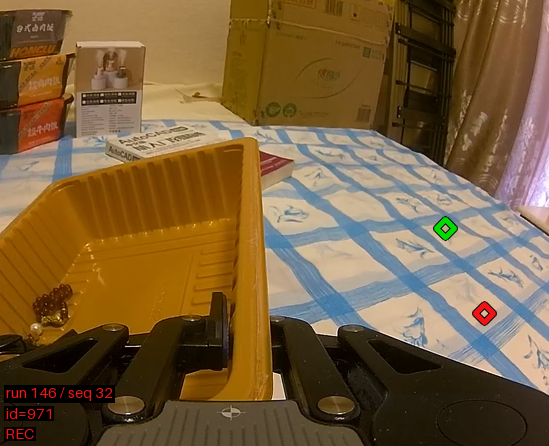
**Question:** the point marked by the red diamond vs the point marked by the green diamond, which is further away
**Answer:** the point marked by the green diamond

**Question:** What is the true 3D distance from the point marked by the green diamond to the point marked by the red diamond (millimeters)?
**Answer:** 204 millimeters

